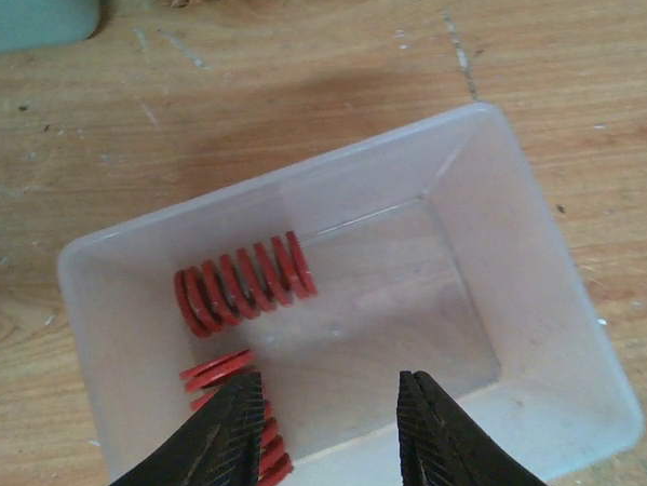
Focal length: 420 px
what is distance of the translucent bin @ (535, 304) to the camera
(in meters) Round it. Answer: The translucent bin @ (535, 304) sits about 0.15 m away.
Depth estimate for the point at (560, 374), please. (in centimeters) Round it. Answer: That's 14 cm.
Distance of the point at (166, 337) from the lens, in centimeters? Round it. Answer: Maybe 17 cm.
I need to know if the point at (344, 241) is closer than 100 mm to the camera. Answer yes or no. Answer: no
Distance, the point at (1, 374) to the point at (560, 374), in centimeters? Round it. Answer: Looks like 23 cm.
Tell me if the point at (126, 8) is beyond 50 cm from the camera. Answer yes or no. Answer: no
